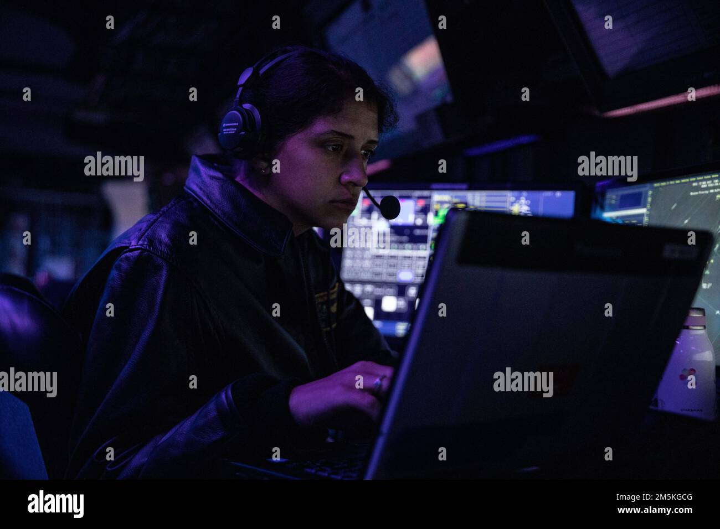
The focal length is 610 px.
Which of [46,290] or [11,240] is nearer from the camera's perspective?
[46,290]

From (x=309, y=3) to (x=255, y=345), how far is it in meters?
2.00

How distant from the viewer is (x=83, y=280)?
1.03m

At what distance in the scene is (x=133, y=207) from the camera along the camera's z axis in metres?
7.40

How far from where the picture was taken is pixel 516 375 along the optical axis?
623 mm

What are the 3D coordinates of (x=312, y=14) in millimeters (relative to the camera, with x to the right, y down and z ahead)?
(-203, -1075, 2637)

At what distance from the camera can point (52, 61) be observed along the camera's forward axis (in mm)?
4934

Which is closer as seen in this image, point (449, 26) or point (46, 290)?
point (449, 26)

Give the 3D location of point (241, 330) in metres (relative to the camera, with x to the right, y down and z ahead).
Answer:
(-0.20, 0.11, 1.02)

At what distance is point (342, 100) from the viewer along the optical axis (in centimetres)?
115

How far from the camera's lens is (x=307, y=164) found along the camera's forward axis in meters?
1.14

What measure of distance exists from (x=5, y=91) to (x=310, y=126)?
591cm

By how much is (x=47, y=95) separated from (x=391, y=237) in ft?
17.8

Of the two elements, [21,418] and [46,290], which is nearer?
[21,418]

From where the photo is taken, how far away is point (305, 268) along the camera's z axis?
3.99ft

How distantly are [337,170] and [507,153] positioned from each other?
0.96 m

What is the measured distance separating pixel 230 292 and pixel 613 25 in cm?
108

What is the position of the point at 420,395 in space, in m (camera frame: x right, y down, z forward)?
(0.06, 0.12, 0.57)

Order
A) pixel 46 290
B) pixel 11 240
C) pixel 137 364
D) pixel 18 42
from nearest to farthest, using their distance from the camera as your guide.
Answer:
pixel 137 364
pixel 46 290
pixel 18 42
pixel 11 240

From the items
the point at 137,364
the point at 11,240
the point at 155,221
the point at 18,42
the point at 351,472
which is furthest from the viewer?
the point at 11,240

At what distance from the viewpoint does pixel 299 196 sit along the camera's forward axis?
116cm

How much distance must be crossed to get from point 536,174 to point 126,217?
21.0 ft

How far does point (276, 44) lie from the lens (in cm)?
300
